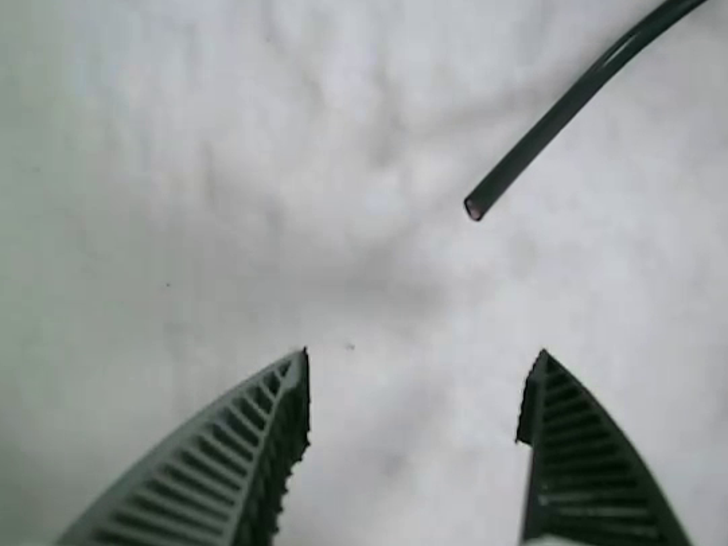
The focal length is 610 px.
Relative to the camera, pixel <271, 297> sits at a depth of 14 centimetres.
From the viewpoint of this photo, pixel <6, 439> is 15 centimetres away.
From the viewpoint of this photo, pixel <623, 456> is 10 centimetres away.
